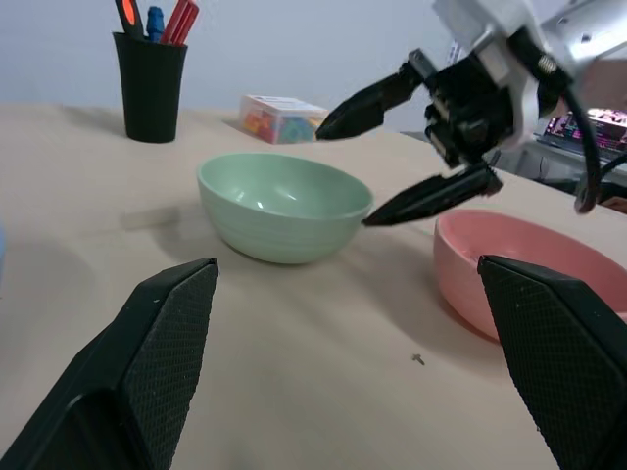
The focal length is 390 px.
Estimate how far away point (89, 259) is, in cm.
26.3
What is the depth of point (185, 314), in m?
0.079
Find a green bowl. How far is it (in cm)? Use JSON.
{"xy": [282, 203], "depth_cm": 36.4}
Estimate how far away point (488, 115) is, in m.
0.222
